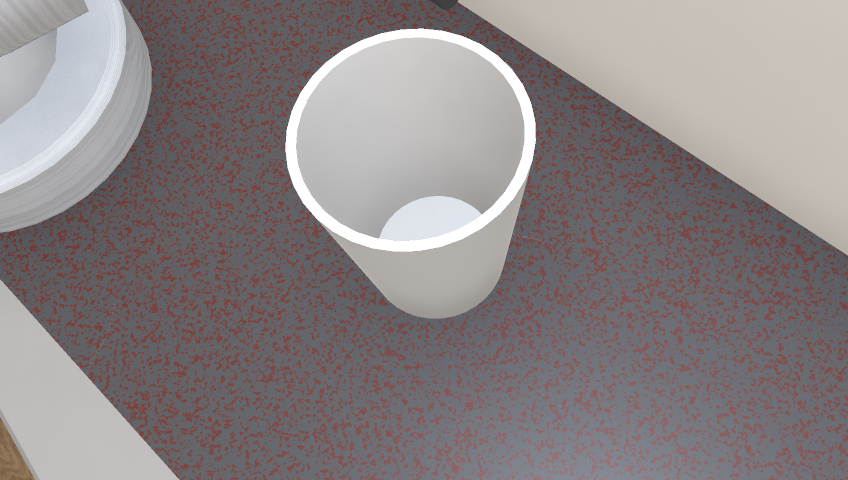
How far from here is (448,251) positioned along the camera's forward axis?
10.30 inches

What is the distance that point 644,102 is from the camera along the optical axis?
339 millimetres

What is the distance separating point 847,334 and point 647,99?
10.3 cm

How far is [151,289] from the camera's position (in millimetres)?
357

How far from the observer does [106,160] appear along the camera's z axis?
0.366 metres

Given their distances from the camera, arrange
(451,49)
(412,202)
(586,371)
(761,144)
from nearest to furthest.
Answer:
(451,49), (761,144), (586,371), (412,202)

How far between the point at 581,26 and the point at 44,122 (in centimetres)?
19.1

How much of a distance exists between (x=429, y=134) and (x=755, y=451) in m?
0.147

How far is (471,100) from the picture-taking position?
0.977 ft

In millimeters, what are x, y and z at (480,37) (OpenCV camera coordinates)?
(22, -80, 384)

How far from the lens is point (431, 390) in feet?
1.090

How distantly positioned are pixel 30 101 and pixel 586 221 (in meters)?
0.204

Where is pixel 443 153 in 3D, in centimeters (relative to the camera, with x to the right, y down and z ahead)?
(0.7, -2.9, 33.1)

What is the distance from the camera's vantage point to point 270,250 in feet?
1.175

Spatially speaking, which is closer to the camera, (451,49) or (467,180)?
(451,49)

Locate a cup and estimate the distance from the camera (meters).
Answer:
[416, 164], 0.337 meters

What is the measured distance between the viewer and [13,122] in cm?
34.8
